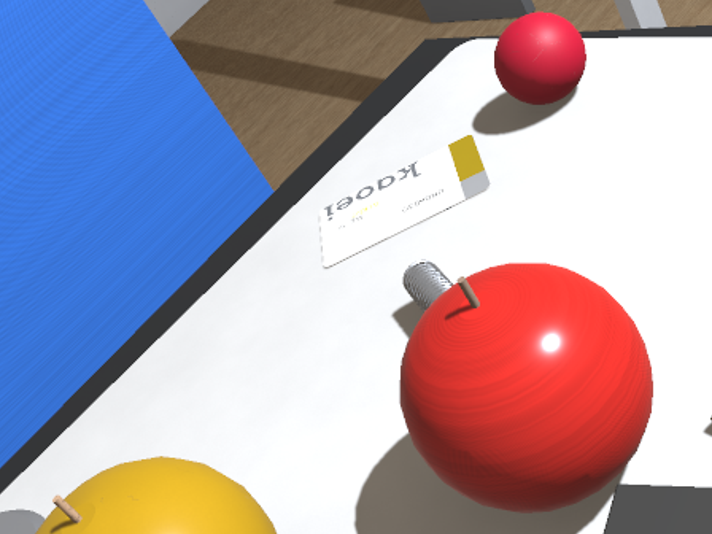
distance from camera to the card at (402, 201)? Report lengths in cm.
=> 49.0 centimeters.
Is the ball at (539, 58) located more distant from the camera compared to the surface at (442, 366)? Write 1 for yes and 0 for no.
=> 1
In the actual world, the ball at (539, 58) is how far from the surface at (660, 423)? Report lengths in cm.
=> 20.5 centimeters.
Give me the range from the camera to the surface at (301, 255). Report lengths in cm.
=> 50.2 centimeters.
